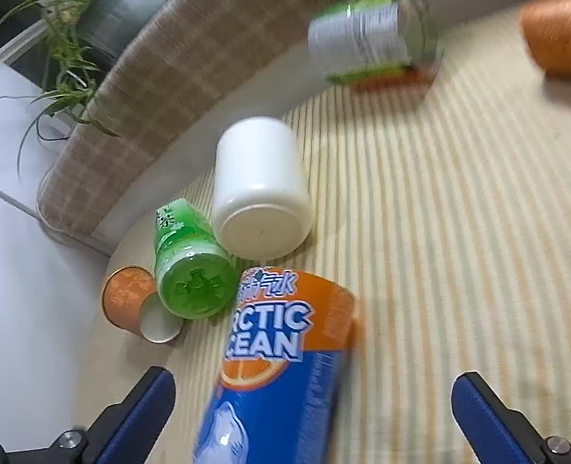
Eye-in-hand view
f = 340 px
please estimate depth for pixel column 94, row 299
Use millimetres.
610

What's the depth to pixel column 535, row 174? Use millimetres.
152

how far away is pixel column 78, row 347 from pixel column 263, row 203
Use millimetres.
560

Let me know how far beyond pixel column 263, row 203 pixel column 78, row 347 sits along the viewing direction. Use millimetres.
328

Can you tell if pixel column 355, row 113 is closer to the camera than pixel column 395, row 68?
No.

